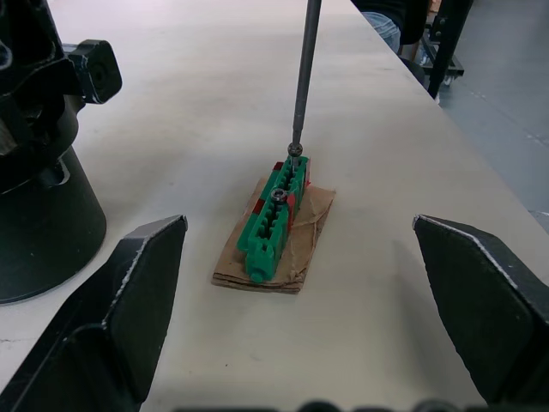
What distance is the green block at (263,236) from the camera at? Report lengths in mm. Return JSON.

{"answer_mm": 101}

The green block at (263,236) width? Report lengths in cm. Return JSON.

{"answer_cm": 1.3}

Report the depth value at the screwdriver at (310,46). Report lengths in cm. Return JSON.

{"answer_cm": 9.0}

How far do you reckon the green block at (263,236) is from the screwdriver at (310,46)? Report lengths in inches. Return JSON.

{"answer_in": 2.1}

